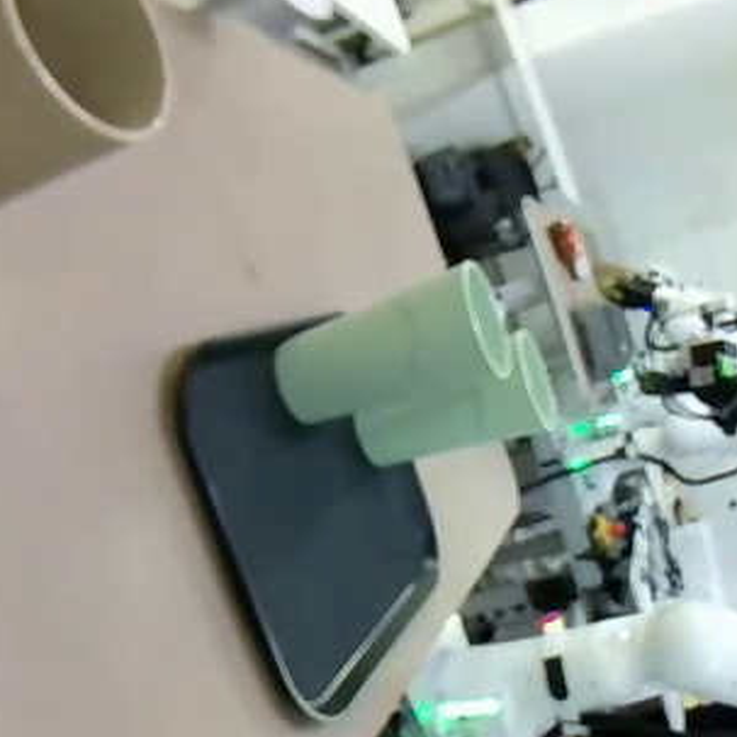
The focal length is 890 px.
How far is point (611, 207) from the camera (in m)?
4.666
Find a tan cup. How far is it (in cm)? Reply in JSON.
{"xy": [30, 66], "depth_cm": 20.8}
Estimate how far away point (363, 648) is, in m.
0.659
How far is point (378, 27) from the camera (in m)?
1.234
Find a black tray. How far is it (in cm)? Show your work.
Position in the image: (329, 546)
Edges: (249, 334), (376, 666)
Apparent size = √((376 − 249)² + (666 − 334)²) = 355 px
Actual size ≈ 26.1 cm
Depth = focal length × actual size / apparent size = 890 × 26.1 / 355 = 65.4 cm
